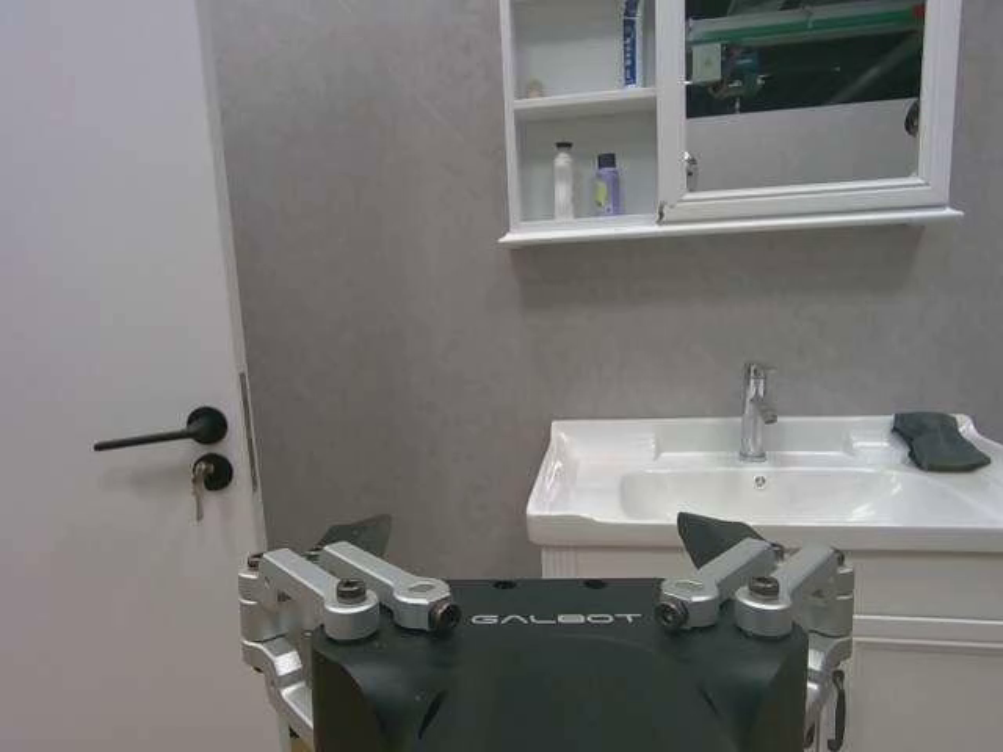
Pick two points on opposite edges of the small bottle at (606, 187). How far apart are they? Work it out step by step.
True size ≈ 11.5 cm
Endpoints: (604, 154), (609, 214)
Apparent size = √((609 - 604)² + (214 - 154)²) = 60 px
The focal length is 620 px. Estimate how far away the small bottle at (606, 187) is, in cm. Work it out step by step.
Distance from the camera = focal length × true size / apparent size = 620 × 11.5 / 60 = 118.8 cm
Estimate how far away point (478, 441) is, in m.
1.33
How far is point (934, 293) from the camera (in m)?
1.13
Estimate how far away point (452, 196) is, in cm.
124.8
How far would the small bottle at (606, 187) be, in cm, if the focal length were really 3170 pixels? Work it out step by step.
Distance from the camera = focal length × true size / apparent size = 3170 × 11.5 / 60 = 607.6 cm
